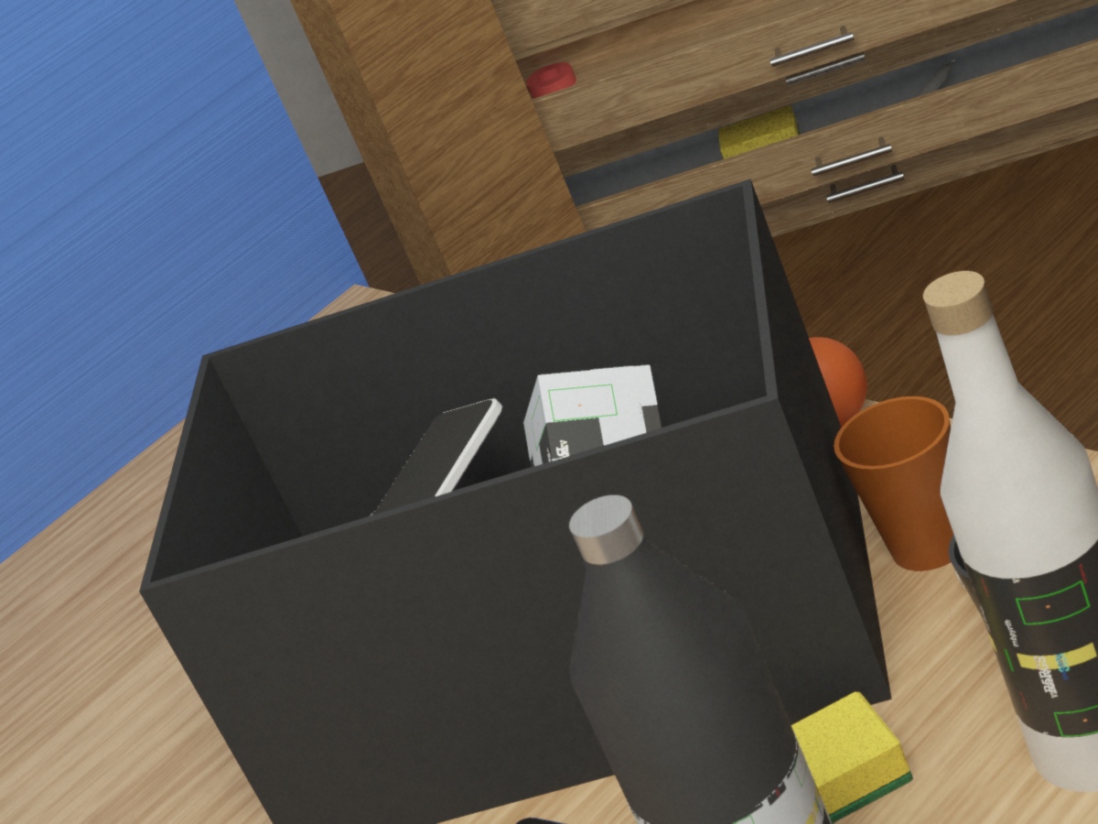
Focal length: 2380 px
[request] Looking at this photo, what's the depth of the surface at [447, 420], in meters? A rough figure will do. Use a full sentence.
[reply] From where the picture was taken, the surface at [447, 420] is about 1.5 meters away.
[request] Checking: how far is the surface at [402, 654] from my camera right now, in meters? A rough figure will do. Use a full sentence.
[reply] The z-distance from the camera to the surface at [402, 654] is 1.4 meters.
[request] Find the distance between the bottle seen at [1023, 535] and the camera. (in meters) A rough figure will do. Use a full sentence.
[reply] As far as I can tell, the bottle seen at [1023, 535] is 1.2 meters from the camera.
